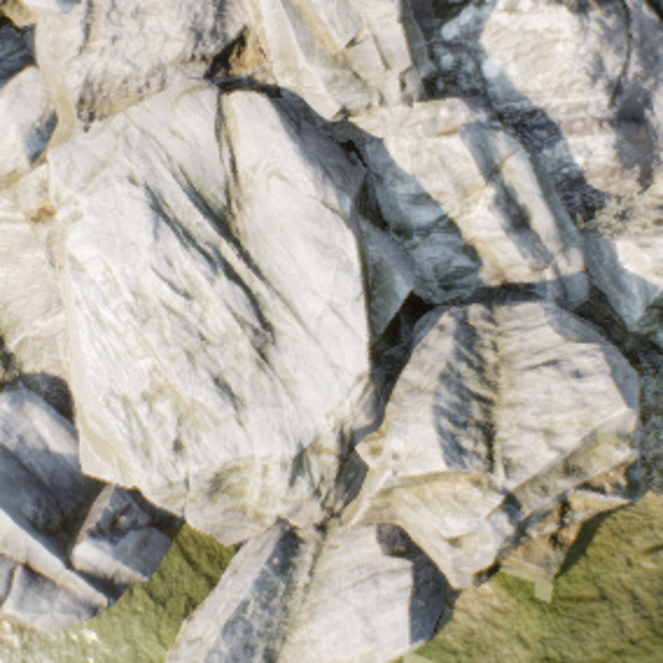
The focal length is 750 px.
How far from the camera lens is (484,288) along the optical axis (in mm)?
11836

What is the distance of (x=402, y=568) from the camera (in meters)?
11.2

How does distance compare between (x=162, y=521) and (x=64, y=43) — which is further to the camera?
(x=162, y=521)

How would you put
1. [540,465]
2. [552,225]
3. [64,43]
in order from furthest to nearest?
[552,225]
[64,43]
[540,465]

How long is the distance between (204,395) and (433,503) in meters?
3.33

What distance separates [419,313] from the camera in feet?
41.7

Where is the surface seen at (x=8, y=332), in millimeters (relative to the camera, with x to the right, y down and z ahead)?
(-5423, 33, 11831)

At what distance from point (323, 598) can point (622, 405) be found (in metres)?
4.98

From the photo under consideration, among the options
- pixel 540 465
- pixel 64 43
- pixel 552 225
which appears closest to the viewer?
pixel 540 465

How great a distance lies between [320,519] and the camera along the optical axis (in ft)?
39.7

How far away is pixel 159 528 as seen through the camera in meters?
12.6

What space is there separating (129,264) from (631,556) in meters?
7.88

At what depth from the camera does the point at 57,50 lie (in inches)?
419

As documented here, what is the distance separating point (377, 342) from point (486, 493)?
8.09ft

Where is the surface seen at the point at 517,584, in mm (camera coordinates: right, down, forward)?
(2391, 3382, 11147)

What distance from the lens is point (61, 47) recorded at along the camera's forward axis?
1062 centimetres

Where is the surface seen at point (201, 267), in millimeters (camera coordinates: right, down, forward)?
(-1902, -932, 10548)

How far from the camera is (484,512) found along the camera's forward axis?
987 cm

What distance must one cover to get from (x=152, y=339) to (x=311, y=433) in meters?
2.61

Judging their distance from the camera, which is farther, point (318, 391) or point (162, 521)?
point (162, 521)

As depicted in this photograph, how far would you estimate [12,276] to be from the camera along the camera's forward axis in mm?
11662

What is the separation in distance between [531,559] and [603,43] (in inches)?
294

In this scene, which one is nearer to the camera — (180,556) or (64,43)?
(64,43)
